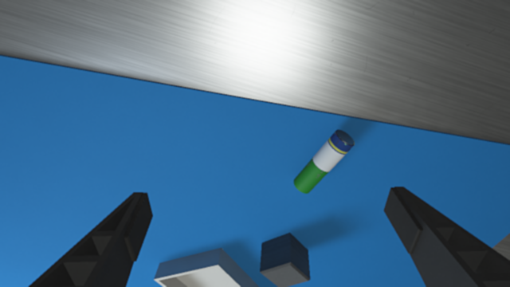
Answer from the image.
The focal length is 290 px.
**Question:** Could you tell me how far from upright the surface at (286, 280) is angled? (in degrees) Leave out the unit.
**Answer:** 90

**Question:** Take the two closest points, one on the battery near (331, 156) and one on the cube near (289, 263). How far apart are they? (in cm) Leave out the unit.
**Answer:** 6.2

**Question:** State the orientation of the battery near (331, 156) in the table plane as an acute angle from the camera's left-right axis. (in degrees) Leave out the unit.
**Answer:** 63

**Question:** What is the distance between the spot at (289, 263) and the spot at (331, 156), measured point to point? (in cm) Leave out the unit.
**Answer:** 10.2

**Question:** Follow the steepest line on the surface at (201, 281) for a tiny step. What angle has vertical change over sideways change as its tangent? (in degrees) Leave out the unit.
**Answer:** 0

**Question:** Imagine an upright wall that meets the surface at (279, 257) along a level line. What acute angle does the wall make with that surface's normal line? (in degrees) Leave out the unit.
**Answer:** 90

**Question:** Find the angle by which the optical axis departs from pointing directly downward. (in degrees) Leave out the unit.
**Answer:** 38

